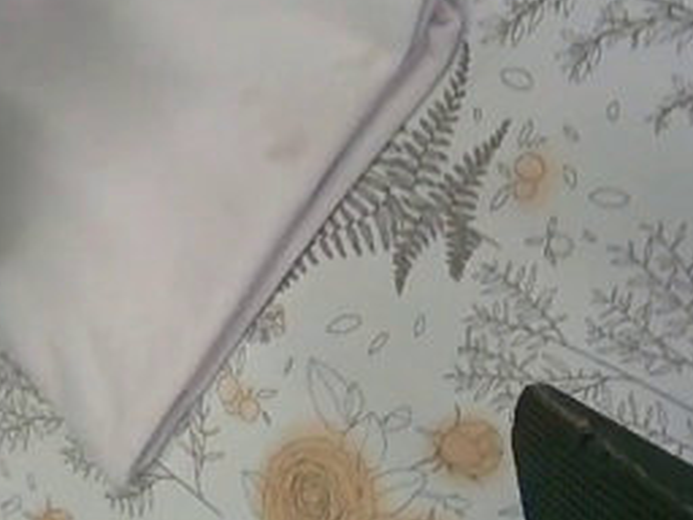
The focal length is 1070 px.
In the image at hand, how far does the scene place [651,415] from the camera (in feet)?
0.972

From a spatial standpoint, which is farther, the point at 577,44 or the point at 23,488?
the point at 23,488

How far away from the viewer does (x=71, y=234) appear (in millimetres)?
400

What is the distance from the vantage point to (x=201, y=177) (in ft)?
1.223

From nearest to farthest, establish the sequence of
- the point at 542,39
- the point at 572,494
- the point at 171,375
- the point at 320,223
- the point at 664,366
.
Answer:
1. the point at 572,494
2. the point at 664,366
3. the point at 542,39
4. the point at 320,223
5. the point at 171,375

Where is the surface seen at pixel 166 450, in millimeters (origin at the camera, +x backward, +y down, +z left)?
(-372, 68, 64)

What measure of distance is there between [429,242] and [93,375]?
14.2cm

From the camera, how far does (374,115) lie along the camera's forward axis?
34.1 cm

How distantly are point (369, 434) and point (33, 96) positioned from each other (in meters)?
0.195

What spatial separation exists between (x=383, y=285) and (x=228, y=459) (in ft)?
0.268

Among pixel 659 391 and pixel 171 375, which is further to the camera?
pixel 171 375

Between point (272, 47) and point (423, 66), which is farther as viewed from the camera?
point (272, 47)

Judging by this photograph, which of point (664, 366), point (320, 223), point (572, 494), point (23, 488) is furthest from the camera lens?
point (23, 488)

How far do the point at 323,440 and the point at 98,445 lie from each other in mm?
96

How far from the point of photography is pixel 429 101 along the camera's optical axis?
333 millimetres

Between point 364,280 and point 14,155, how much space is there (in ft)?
0.546

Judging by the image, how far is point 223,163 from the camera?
36.9 centimetres

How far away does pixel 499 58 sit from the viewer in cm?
32.3

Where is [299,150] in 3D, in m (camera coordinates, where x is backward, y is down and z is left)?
(-0.354, -0.036, 0.016)

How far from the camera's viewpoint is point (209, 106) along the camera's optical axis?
0.373m

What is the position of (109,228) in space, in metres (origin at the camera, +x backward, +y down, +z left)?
(-0.391, -0.012, 0.089)

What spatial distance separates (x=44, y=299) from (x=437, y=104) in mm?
174

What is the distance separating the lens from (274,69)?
1.183 ft
